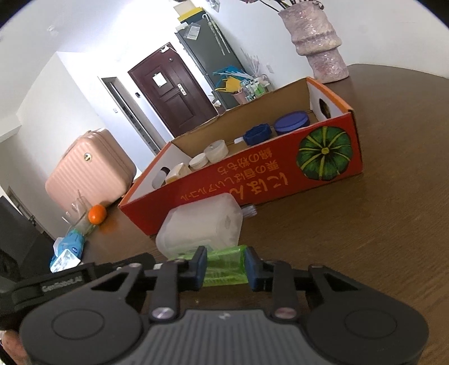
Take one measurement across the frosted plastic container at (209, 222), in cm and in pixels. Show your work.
Real span: about 10.0 cm
Opposite edges: (156, 237), (242, 216)
Span in the image = sqrt((242 - 156)^2 + (237 - 216)^2) = 89 px
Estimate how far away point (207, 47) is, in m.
2.35
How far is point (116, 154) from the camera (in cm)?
59.4
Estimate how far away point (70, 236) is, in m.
0.48
